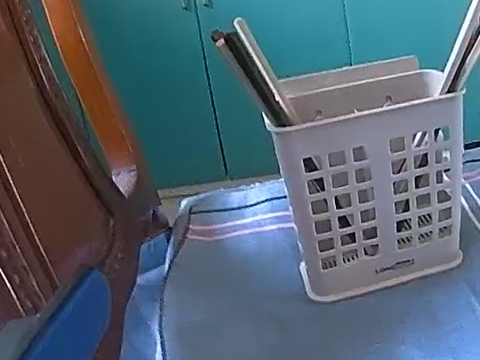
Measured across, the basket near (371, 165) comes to 13.3 cm.
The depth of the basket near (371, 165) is 34.6 cm.
